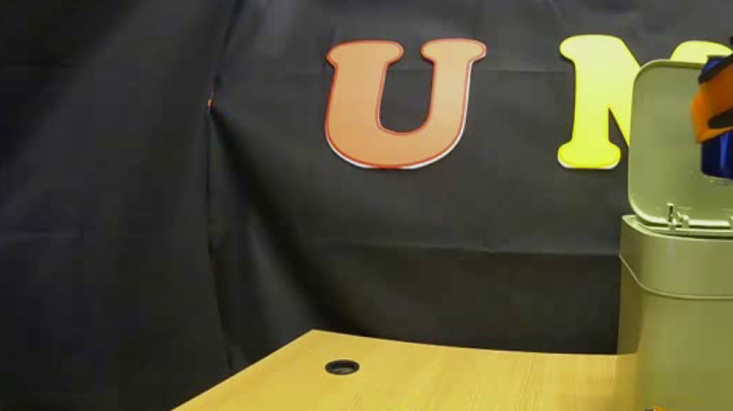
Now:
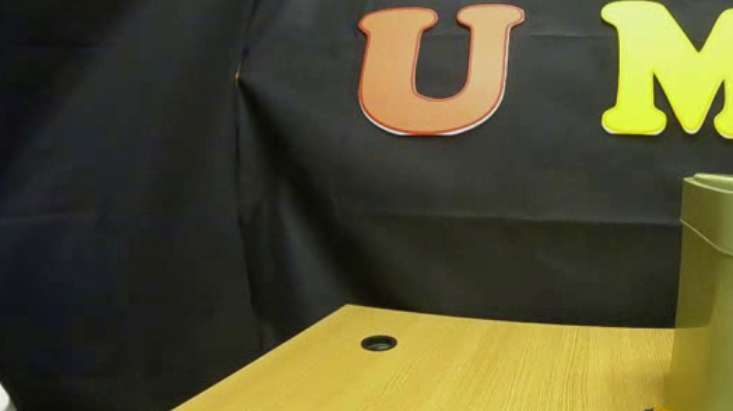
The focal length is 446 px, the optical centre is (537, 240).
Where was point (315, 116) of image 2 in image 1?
[283, 146]
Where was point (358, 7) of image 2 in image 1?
[327, 38]
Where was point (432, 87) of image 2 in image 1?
[396, 121]
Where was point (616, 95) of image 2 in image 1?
[572, 130]
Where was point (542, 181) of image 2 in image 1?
[498, 212]
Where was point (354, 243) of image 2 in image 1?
[318, 272]
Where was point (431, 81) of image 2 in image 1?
[395, 115]
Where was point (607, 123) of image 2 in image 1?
[563, 157]
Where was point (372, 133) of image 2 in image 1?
[338, 165]
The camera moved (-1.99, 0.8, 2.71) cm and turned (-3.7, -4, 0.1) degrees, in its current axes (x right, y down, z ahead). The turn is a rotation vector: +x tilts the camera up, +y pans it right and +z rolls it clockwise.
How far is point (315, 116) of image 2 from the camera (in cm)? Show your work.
Match in image 1: (283, 146)
Lens distortion: too large to triangulate
Depth ~ 69.1 cm
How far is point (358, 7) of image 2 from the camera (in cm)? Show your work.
Match in image 1: (327, 38)
Lens distortion: too large to triangulate
Depth ~ 67.2 cm
